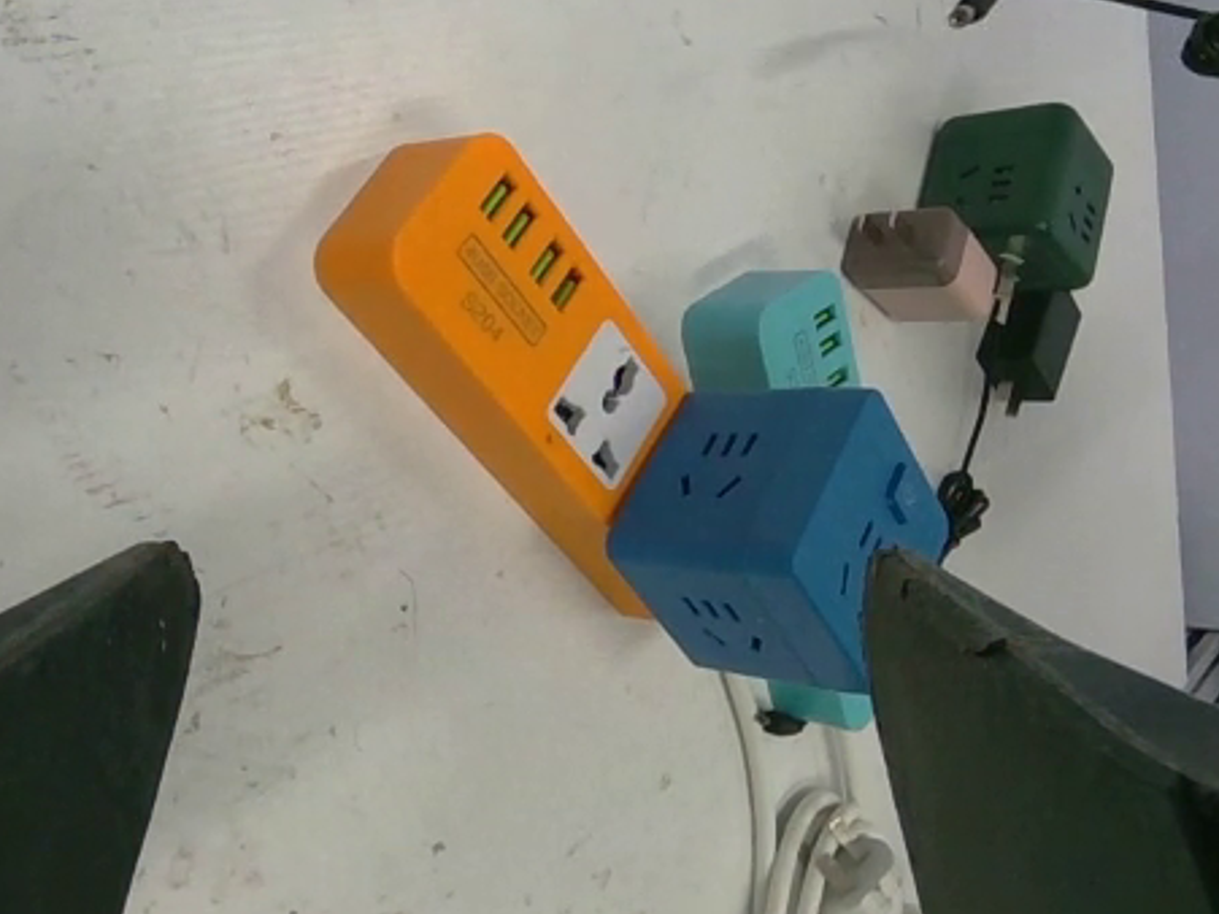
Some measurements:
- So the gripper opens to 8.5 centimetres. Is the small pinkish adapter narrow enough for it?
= Yep.
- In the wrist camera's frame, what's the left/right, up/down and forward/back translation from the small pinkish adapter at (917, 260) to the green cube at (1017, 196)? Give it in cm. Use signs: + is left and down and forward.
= -4.6, -2.9, 2.5
